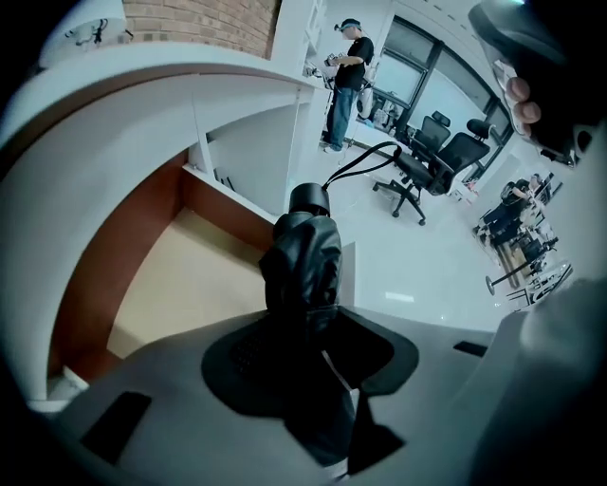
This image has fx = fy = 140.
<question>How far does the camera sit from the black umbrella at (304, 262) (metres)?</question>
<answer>about 0.090 metres</answer>
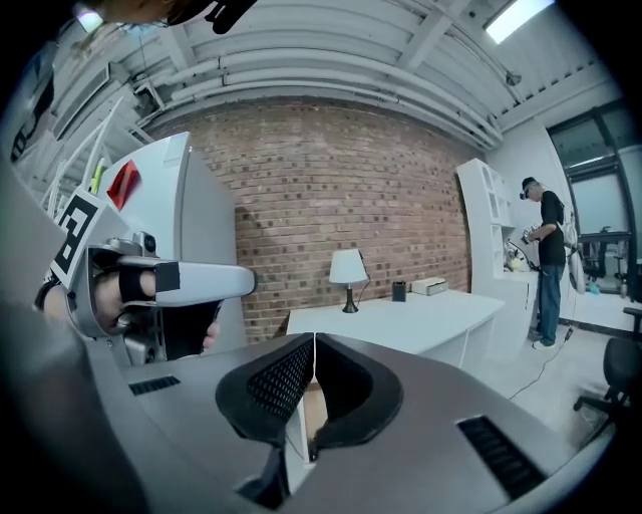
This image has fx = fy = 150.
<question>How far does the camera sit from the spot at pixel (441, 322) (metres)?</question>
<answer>about 0.542 metres</answer>
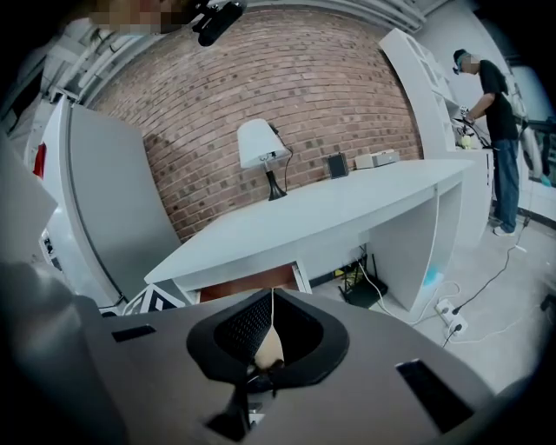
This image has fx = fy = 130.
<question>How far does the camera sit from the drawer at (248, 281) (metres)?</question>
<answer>about 0.336 metres</answer>
